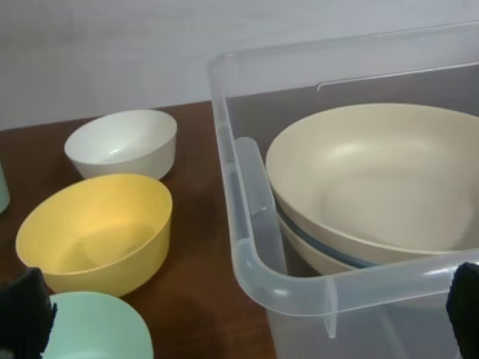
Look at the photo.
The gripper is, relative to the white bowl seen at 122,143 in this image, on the right.
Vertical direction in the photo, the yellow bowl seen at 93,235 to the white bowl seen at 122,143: up.
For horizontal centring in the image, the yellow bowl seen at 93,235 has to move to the right.
